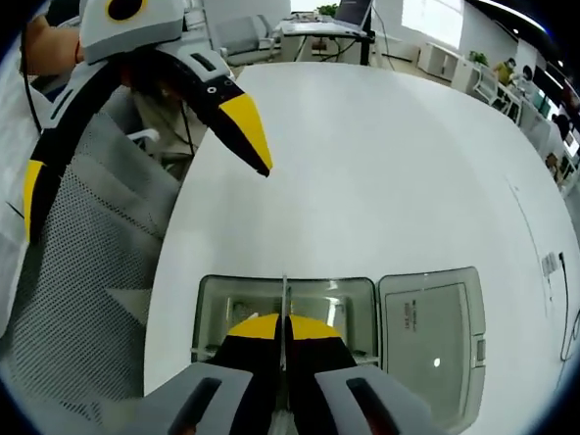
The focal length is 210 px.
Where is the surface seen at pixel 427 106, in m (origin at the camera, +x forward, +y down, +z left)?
(0.354, -0.262, -0.323)

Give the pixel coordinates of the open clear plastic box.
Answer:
[235,308]

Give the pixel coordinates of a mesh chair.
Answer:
(88, 267)

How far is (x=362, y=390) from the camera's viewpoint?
4.6cm

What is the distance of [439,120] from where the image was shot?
319 mm

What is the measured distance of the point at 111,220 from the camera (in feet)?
0.53

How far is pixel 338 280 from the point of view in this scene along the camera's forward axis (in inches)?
4.96

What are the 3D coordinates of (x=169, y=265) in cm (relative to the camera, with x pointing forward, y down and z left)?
(18.3, 4.9, 12.3)

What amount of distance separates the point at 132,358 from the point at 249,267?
0.560 feet

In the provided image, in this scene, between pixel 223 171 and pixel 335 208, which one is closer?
pixel 335 208

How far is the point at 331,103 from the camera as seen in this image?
335 mm

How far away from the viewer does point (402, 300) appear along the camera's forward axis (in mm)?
129

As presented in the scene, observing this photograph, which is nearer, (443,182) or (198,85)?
(198,85)

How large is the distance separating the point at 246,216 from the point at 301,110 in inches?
8.80

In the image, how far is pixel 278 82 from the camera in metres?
0.40

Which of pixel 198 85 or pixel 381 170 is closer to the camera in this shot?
pixel 198 85

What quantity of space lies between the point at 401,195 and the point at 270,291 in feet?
0.59

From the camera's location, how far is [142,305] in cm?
17.3

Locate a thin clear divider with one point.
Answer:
(283, 292)

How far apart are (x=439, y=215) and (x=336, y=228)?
134mm
